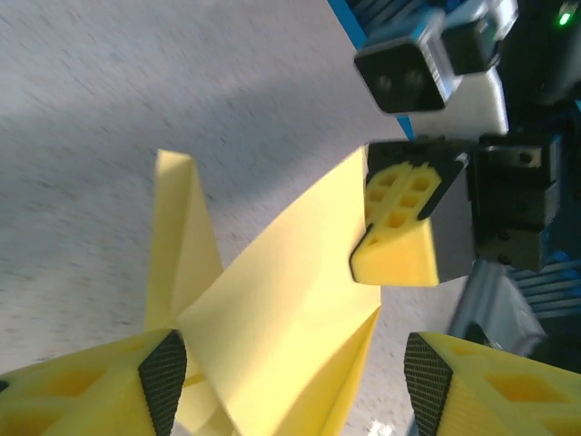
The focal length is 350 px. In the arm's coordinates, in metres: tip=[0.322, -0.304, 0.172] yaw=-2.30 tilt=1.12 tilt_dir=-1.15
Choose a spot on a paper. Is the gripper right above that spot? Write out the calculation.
Paper: pixel (272, 318)
Going straight down, the gripper lands at: (240, 356)
Gap right in the picture ~ 0.011 m
Gap up in the picture ~ 0.014 m
Picture right, in the arm's axes = (cos(yaw), sin(yaw)) = (cos(-2.30), sin(-2.30)) = (-0.666, -0.746)
Picture up, in the arm's axes = (-sin(yaw), cos(yaw)) = (0.746, -0.666)
Move = gap right * picture right + gap up * picture up = 0.011 * (-0.666, -0.746) + 0.014 * (0.746, -0.666) = (0.003, -0.018) m
New position = tip + move = (0.322, -0.304) + (0.003, -0.018) = (0.325, -0.322) m
Distance to move = sqrt(0.003**2 + (-0.018)**2) = 0.018 m
Lined up (within 0.02 m)? 0.018 < 0.02, so yes
